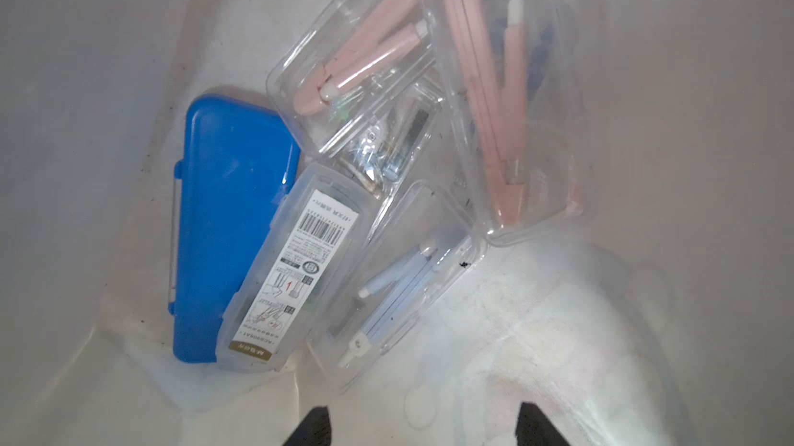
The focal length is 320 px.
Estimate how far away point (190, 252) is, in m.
0.167
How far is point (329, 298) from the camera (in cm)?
18.1
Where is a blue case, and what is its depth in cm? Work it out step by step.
Position in the image: (237, 167)
Edge pixels: (190, 362), (250, 105)
Span in pixels = √((250 - 190)² + (362 - 105)²) = 264 px
Physical span ≈ 14.1 cm
Distance from the camera = focal length · physical span / span in pixels = 320 · 14.1 / 264 = 17.1 cm
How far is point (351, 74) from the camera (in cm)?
14.4
